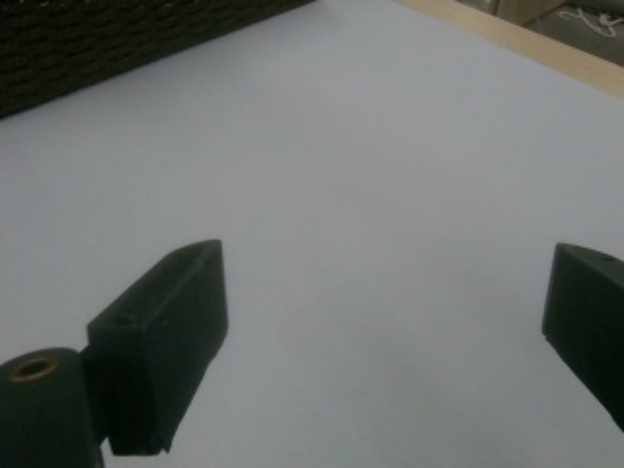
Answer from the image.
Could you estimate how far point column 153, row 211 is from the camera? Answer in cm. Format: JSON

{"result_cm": 28.4}

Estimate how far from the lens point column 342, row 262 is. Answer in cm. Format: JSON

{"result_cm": 24.9}

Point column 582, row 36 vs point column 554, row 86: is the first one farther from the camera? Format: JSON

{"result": true}

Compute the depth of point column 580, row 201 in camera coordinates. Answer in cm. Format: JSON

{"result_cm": 26.5}

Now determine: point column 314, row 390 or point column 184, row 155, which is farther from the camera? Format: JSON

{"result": "point column 184, row 155"}

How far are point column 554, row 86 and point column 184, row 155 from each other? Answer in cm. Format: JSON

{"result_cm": 31.2}

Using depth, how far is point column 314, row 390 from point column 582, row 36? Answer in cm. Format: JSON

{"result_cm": 207.0}

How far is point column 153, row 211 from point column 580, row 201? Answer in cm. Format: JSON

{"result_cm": 28.0}

